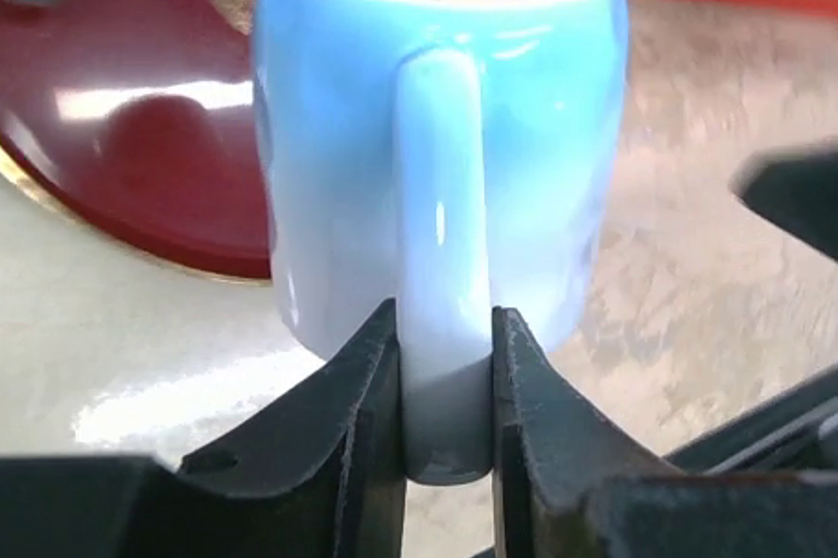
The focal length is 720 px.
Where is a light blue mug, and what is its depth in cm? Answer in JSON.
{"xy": [441, 59], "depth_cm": 11.9}
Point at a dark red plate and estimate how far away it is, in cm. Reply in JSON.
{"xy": [115, 93], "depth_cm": 31.2}
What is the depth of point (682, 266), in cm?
51.6
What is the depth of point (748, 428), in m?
0.554
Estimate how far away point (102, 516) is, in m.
0.036
